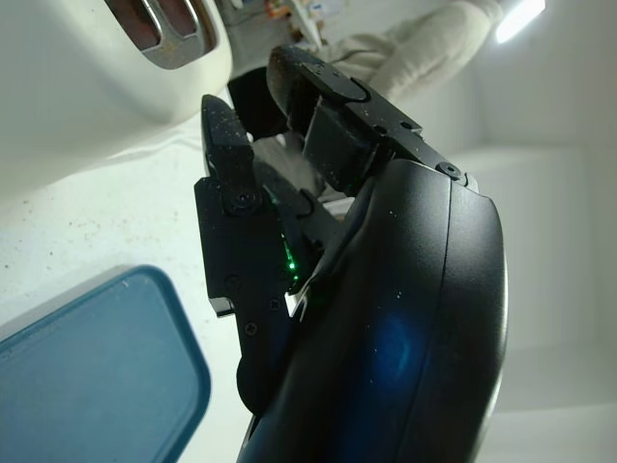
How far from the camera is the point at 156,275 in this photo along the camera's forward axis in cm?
26.9

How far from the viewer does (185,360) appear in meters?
0.29

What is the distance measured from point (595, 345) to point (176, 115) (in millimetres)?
4043

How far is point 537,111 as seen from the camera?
2.59 metres

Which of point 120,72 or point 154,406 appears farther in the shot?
point 154,406

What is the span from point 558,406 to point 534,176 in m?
2.08

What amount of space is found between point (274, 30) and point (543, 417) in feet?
13.24

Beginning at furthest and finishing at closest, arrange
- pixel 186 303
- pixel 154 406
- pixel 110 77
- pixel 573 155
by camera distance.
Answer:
1. pixel 573 155
2. pixel 186 303
3. pixel 154 406
4. pixel 110 77

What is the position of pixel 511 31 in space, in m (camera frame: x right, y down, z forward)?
(1.739, -1.718, 2.473)

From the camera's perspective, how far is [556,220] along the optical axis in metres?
2.64

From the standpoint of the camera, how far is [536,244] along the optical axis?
2.71m

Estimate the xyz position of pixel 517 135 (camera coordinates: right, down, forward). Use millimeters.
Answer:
(1926, -882, 2711)

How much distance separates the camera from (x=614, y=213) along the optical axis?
250.6cm

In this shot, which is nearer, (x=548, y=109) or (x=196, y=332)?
(x=196, y=332)

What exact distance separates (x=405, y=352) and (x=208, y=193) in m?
0.06

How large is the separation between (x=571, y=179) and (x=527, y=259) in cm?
78.0

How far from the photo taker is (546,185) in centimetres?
260.6

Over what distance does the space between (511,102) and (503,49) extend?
18.08 inches

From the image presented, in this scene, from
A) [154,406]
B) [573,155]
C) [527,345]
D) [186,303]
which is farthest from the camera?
[527,345]

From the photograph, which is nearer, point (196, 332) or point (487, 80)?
point (196, 332)

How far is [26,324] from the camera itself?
0.539 ft

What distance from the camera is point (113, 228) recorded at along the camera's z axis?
23.6 cm

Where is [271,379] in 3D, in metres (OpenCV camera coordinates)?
(-0.009, 0.034, 0.067)
